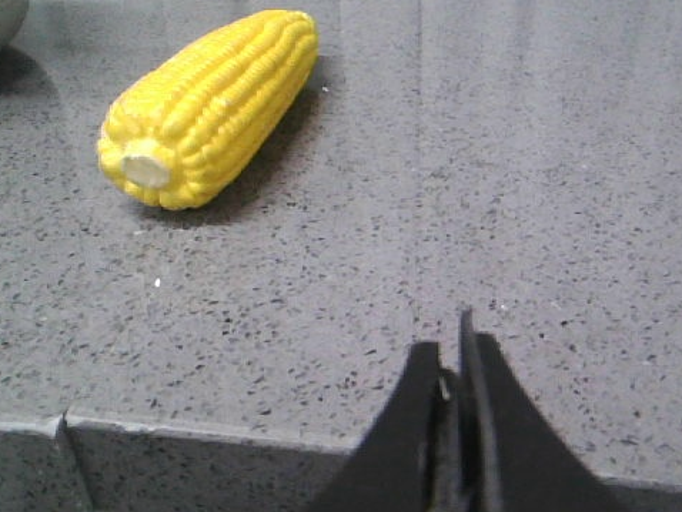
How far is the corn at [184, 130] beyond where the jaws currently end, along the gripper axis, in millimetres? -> about 146 millimetres
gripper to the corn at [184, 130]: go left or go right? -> left
